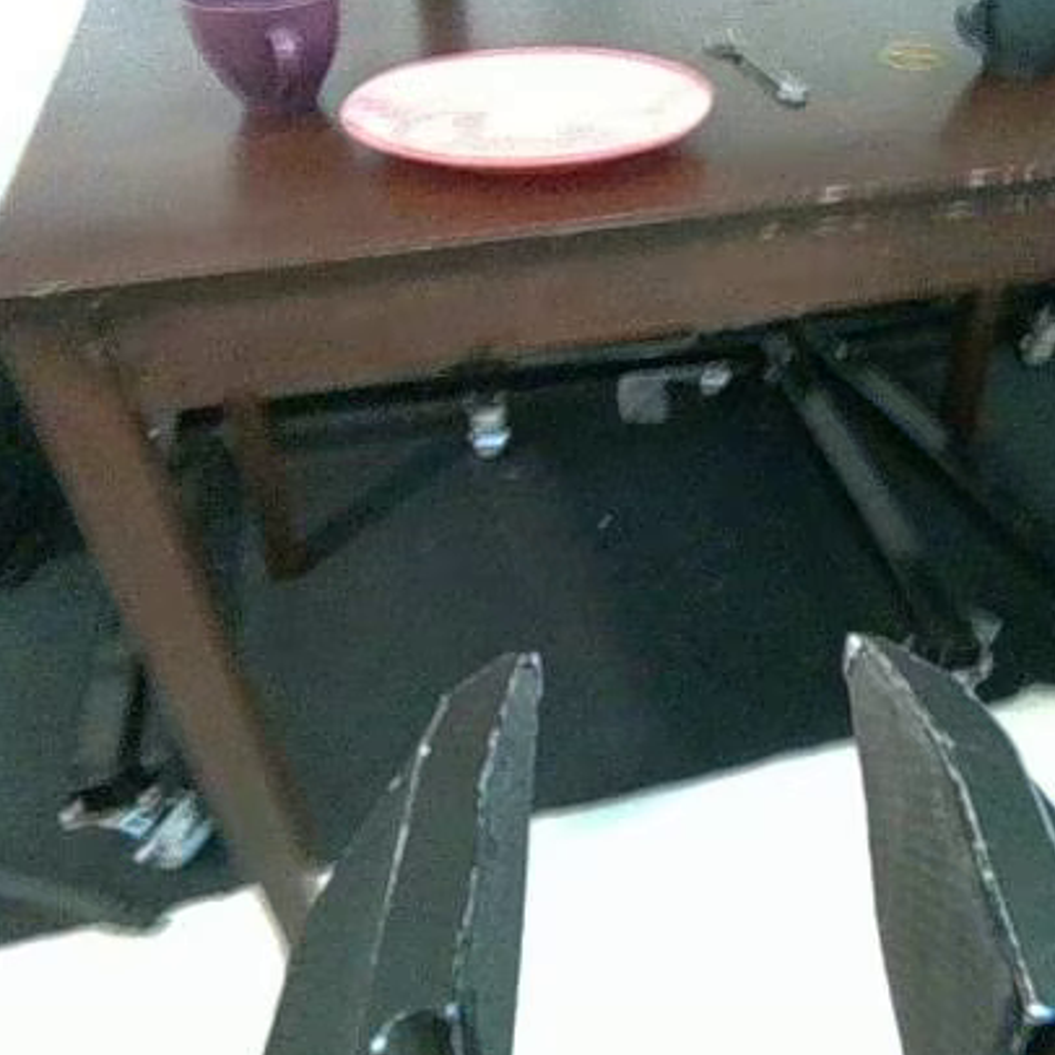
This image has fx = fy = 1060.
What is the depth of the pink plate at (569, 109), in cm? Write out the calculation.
Physical span ≈ 19.6 cm
Endpoints: (341, 109), (710, 109)
Span in the image = 710 − 341 = 369 px
Depth = focal length × physical span / span in the image = 1060 × 19.6 / 369 = 56.3 cm
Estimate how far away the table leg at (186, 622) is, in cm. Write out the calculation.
Physical span ≈ 4.1 cm
Endpoints: (139, 644), (215, 610)
Span in the image = √((215 − 139)² + (644 − 610)²) = 83 px
Depth = focal length × physical span / span in the image = 1060 × 4.1 / 83 = 52.4 cm
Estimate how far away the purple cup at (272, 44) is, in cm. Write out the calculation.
Physical span ≈ 7.6 cm
Endpoints: (196, 44), (333, 44)
Span in the image = 333 − 196 = 137 px
Depth = focal length × physical span / span in the image = 1060 × 7.6 / 137 = 58.8 cm
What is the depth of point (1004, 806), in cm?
8.0
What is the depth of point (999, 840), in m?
0.08
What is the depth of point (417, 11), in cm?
82.3
